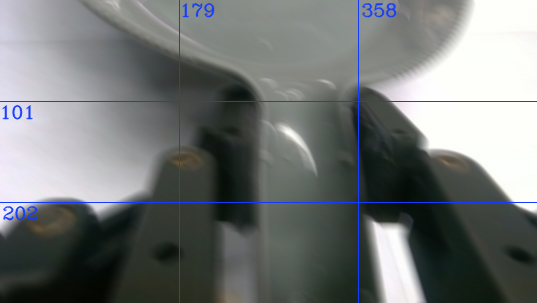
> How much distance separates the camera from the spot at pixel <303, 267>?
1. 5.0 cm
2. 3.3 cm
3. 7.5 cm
3. 7.5 cm
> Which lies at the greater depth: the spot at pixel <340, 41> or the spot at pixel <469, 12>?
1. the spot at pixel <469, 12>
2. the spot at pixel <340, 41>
1. the spot at pixel <469, 12>
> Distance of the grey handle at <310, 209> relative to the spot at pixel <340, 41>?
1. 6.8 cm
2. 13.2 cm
1. 6.8 cm
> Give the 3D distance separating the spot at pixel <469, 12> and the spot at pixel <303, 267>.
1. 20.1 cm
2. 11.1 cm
1. 20.1 cm
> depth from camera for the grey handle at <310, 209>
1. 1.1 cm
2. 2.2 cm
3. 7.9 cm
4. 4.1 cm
3. 7.9 cm
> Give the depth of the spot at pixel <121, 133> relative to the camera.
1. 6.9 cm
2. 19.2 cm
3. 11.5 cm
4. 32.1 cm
3. 11.5 cm
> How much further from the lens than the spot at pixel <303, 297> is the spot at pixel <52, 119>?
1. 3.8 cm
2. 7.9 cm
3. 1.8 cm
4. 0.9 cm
1. 3.8 cm
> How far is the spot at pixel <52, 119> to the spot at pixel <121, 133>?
2.2 cm
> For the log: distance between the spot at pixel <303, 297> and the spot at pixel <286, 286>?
0.5 cm
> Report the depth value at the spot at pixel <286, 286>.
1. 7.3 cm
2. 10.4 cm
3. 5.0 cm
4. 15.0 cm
1. 7.3 cm
